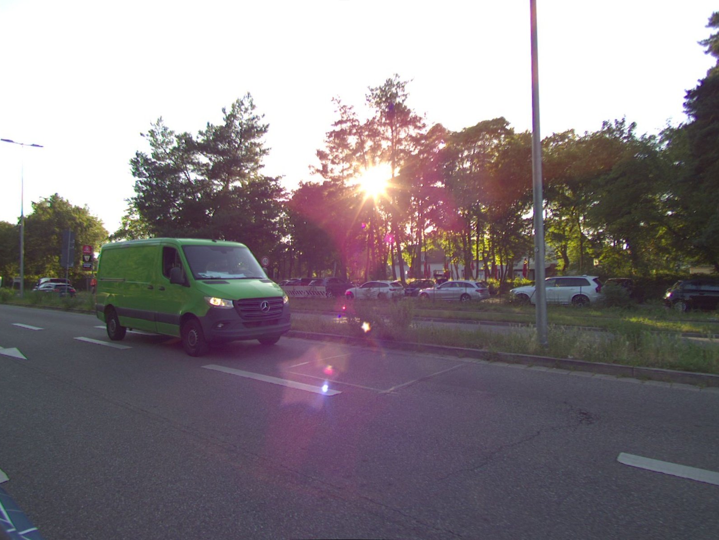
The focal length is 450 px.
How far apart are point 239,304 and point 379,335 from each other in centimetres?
300

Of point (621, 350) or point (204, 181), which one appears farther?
point (204, 181)

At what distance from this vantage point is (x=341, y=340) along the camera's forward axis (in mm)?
9740

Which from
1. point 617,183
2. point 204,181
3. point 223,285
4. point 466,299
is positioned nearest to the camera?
point 223,285

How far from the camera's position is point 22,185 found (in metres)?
28.6

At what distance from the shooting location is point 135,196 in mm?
31094

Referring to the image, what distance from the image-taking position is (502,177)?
128 ft

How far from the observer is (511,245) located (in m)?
37.2

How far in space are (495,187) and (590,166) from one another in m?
7.25

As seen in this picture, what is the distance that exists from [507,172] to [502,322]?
2390cm

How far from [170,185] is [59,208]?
148 feet

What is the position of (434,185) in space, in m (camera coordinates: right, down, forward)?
(6.87, -7.56, 41.25)

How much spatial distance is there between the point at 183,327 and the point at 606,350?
744 centimetres

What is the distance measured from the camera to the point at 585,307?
2311 cm

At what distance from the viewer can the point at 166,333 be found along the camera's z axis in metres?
8.94

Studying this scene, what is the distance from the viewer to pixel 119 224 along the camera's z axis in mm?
44822

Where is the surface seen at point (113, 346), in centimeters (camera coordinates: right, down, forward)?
(-533, 161, 956)

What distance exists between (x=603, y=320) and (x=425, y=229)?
77.8 feet

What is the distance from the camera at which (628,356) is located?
6742 mm

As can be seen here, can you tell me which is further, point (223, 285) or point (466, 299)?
point (466, 299)

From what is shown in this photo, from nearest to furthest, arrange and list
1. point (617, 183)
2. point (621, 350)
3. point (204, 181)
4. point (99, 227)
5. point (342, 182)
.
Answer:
1. point (621, 350)
2. point (617, 183)
3. point (204, 181)
4. point (342, 182)
5. point (99, 227)

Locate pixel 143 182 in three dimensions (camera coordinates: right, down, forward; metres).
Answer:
(-14.86, -5.86, 30.41)

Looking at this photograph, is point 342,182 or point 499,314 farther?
point 342,182
